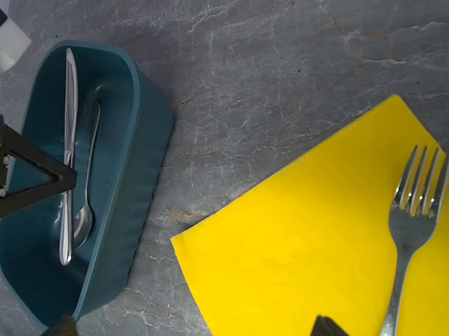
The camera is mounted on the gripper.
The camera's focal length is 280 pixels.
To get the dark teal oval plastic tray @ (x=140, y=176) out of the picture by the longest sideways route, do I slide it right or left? right
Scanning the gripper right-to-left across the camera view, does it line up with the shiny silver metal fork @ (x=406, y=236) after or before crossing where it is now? before
